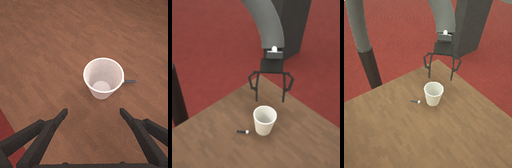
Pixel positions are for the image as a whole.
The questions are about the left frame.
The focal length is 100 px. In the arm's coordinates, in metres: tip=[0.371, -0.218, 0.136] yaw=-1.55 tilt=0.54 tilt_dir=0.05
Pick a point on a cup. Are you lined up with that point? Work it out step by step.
Cup: at (103, 77)
Where the gripper would land: (94, 115)
Offset right in the picture ~ 0.025 m
Offset up in the picture ~ 0.097 m
Picture right, in the arm's axes = (cos(yaw), sin(yaw)) = (cos(-1.55), sin(-1.55)) = (0.021, -1.000)
Picture up, in the arm's axes = (-sin(yaw), cos(yaw)) = (1.000, 0.021)
Move = offset right * picture right + offset up * picture up = 0.025 * (0.021, -1.000) + 0.097 * (1.000, 0.021) = (0.098, -0.023) m
New position = tip + move = (0.371, -0.218) + (0.098, -0.023) = (0.469, -0.241) m
Distance to move = sqrt(0.098**2 + (-0.023)**2) = 0.101 m
Lined up (within 0.02 m)? 0.101 >= 0.02, so no
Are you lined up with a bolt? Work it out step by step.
Bolt: at (129, 81)
Where the gripper would land: (94, 115)
Offset right in the picture ~ 0.097 m
Offset up in the picture ~ 0.088 m
Picture right, in the arm's axes = (cos(yaw), sin(yaw)) = (cos(-1.55), sin(-1.55)) = (0.021, -1.000)
Picture up, in the arm's axes = (-sin(yaw), cos(yaw)) = (1.000, 0.021)
Move = offset right * picture right + offset up * picture up = 0.097 * (0.021, -1.000) + 0.088 * (1.000, 0.021) = (0.090, -0.095) m
New position = tip + move = (0.371, -0.218) + (0.090, -0.095) = (0.461, -0.313) m
Distance to move = sqrt(0.090**2 + (-0.095)**2) = 0.131 m
Lined up (within 0.02 m)? 0.131 >= 0.02, so no
